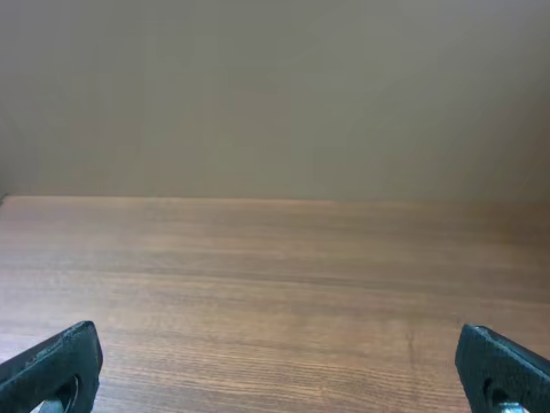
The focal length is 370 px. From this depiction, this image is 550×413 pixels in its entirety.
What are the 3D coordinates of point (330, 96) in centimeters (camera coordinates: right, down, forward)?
(8.3, -16.3, 55.1)

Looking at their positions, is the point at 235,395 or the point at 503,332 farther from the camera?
the point at 503,332

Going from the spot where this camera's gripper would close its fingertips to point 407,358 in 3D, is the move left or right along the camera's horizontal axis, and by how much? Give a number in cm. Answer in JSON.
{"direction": "right", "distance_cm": 11.2}

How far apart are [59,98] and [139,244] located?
305mm

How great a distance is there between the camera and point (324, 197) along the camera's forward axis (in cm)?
62.7

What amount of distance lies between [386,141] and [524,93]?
0.195 m

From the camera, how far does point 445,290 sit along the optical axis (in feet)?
1.293

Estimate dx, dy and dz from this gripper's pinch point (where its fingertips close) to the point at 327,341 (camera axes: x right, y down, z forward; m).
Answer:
(0.045, 0.090, 0.248)

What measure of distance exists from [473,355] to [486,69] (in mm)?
524

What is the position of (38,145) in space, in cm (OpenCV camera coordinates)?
(-42.4, -11.0, 67.6)

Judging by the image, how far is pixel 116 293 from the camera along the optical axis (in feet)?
1.413

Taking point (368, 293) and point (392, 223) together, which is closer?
point (368, 293)

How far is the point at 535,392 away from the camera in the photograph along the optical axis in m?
0.066

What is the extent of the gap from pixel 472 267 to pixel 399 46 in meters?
0.308

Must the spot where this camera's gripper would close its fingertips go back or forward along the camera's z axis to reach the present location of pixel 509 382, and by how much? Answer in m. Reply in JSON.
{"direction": "back", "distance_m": 0.021}

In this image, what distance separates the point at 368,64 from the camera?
0.521 metres

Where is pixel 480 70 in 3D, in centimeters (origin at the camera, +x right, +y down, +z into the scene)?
(28.2, -18.6, 49.6)

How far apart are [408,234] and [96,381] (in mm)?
471

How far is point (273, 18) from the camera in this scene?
0.517m

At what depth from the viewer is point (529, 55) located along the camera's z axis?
47.7 centimetres

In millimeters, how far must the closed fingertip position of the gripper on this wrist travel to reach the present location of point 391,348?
272

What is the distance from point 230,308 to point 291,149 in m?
0.295

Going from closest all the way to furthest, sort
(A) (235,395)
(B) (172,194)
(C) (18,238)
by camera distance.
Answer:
1. (A) (235,395)
2. (C) (18,238)
3. (B) (172,194)

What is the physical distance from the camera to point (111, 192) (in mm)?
696

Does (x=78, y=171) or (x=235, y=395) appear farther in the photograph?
(x=78, y=171)

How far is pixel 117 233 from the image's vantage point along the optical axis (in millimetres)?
564

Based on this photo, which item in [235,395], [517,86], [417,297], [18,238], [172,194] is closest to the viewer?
[235,395]
